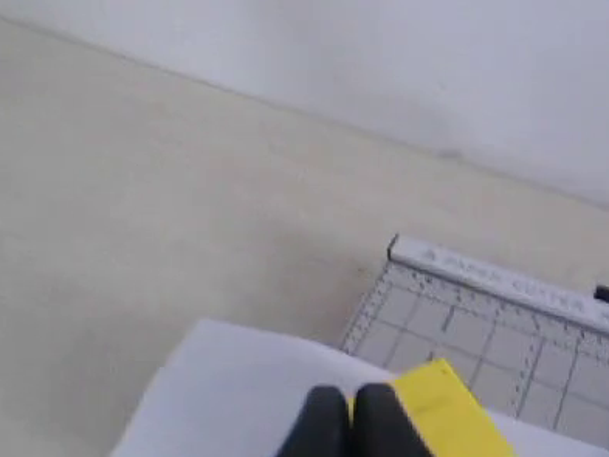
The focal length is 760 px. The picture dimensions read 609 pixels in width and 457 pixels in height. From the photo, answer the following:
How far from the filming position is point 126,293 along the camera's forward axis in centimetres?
56.7

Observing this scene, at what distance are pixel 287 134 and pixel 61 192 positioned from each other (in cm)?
19.7

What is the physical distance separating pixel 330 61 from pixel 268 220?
0.476 feet

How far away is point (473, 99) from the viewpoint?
58.9 centimetres

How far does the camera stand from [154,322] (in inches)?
21.47

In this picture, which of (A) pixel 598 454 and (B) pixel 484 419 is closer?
(B) pixel 484 419

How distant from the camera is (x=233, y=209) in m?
0.622

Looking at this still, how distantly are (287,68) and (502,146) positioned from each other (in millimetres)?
199

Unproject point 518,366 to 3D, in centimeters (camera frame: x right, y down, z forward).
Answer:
(12.9, 8.4, 45.5)

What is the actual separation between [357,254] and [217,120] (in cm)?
21.1

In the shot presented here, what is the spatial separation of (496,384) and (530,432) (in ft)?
0.118

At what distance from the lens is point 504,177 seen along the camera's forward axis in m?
0.628

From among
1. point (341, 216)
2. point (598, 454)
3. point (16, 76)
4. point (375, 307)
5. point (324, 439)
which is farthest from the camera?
point (16, 76)

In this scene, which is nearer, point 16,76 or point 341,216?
point 341,216

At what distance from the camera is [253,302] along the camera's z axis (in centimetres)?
55.1

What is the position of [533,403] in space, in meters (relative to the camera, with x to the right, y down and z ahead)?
(0.133, 0.102, 0.437)

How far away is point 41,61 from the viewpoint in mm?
790

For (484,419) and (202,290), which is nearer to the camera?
(484,419)

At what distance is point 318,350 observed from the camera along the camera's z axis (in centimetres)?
46.3

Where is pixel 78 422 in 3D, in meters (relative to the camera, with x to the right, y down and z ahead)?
(-0.142, 0.122, 0.493)

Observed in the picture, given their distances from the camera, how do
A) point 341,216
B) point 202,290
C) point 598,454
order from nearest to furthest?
point 598,454
point 202,290
point 341,216

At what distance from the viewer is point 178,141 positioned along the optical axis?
688 millimetres

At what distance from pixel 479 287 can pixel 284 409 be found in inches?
5.98
